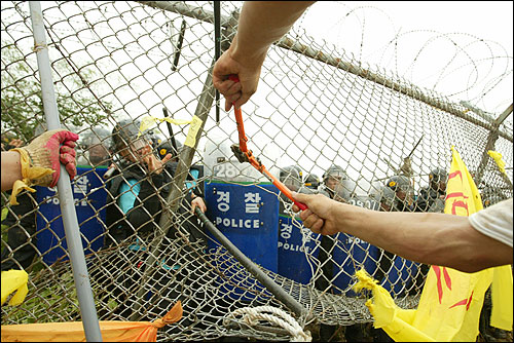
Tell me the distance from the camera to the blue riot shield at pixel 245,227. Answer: I'd say 2460 mm.
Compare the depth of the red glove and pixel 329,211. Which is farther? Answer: The farther one is pixel 329,211.
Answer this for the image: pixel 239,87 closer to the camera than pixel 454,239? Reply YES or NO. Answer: NO
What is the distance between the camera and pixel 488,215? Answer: About 788 mm.
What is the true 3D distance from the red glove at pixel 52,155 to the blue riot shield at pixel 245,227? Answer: It's about 1661 mm.
